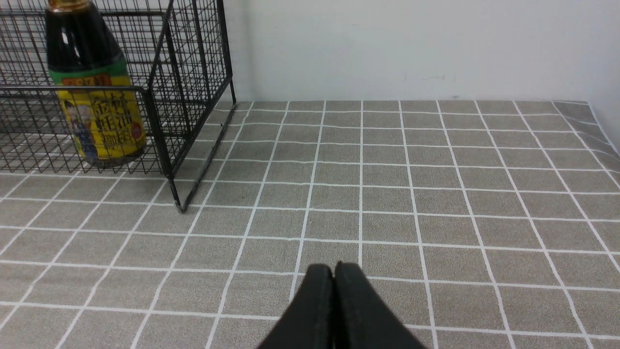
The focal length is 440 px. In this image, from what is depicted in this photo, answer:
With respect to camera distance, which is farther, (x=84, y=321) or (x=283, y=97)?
(x=283, y=97)

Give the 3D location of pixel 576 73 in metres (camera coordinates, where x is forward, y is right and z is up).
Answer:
(0.583, 0.339, 0.144)

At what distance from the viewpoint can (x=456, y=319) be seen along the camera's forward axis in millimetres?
312

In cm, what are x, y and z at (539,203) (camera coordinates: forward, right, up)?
(42.0, 21.0, -2.0)

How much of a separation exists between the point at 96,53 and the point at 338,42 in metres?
0.301

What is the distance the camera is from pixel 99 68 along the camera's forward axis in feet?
1.251

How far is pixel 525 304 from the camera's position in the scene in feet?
1.056

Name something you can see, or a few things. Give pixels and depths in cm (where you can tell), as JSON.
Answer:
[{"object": "rack", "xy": [160, 116]}, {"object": "short bottle", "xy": [94, 97], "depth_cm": 39.2}]

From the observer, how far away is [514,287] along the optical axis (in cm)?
33.4

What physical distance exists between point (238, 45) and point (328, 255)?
13.56 inches

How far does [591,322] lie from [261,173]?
1.039 feet

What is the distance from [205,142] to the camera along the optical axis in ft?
1.712

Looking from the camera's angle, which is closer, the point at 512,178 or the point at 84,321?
the point at 84,321

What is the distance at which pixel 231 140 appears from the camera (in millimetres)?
526

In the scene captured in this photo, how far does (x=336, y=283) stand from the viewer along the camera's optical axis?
102 mm

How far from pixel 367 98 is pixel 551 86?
0.807 ft

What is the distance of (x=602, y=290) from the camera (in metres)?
0.332

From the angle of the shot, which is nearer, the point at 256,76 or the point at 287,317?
the point at 287,317
